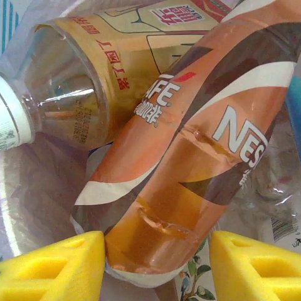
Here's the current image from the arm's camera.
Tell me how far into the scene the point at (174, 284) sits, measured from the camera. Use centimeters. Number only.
17.4

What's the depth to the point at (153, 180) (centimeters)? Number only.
8.2

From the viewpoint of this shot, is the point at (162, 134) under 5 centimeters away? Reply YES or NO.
NO.

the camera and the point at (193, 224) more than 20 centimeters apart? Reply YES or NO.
NO.

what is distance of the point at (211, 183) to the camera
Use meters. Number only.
0.081

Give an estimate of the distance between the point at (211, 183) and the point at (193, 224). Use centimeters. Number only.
1.6

